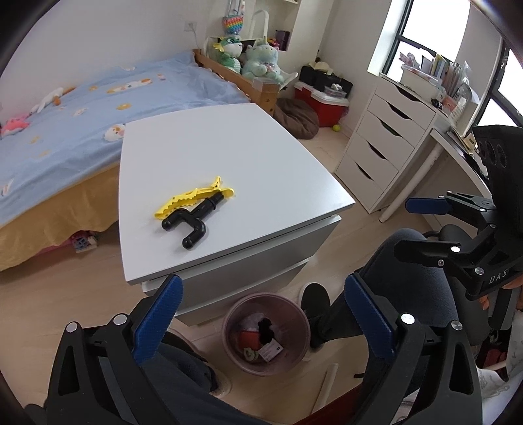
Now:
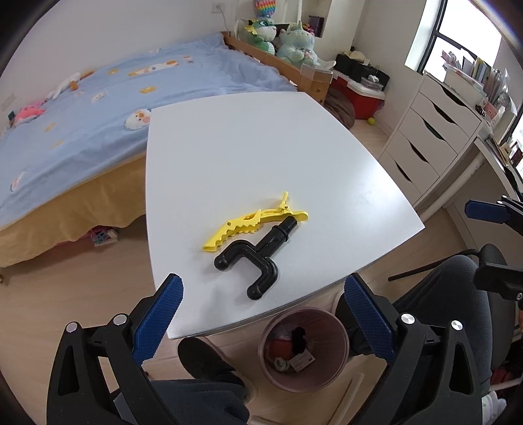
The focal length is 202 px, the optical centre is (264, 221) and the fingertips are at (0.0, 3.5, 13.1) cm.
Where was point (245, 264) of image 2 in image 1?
[184, 226]
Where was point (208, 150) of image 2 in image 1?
[166, 153]
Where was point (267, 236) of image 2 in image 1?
[199, 205]
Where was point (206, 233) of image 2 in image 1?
[159, 207]
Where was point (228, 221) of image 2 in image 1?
[174, 197]
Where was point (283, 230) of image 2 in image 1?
[212, 201]
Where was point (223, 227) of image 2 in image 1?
[169, 200]
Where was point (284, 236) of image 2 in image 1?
[212, 205]
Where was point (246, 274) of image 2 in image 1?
[184, 232]
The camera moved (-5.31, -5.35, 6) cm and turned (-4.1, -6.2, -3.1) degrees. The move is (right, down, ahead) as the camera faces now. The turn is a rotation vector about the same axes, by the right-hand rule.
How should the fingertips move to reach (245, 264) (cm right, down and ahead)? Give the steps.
Match in image 1: (184, 226)
Lens distortion: small
Corrected for the turn = (184, 226) rotated by (4.1, 6.2, 3.1) degrees = (208, 208)
Disparity in y = 208 − 264 = -56 px
Pixels from centre = 208 − 221 = -13 px
Depth = (focal length × move down − pixels from centre × move ahead) / disparity = (202 × (-5.35) − (-13) × 6) / (-56) = (-1080.7 − (-78)) / (-56) = -1002.7 / (-56) = 17.9 cm
Right of the camera = (x − centre x) × depth / focal length = (245 − 264) × 17.9 / 202 = -1.7 cm
Down from the camera = (y − centre y) × depth / focal length = (264 − 221) × 17.9 / 202 = 3.8 cm
From the fingertips = (right, down, depth) − fingertips = (-1.7, 3.8, 17.9) − (0.0, 3.5, 13.1) = (-1.7, 0.3, 4.8) cm
Would the fingertips close on that exact spot? no
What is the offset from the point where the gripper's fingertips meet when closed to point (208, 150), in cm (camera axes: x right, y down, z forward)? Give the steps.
Match in image 1: (166, 153)
Lens distortion: too large to triangulate
Estimated depth ≈ 24.8 cm
Right of the camera ≈ -7.4 cm
Down from the camera ≈ -9.4 cm
From the fingertips = (right, down, depth) − fingertips = (-7.4, -9.4, 24.8) − (0.0, 3.5, 13.1) = (-7.4, -12.9, 11.7) cm
Would the fingertips close on that exact spot? no
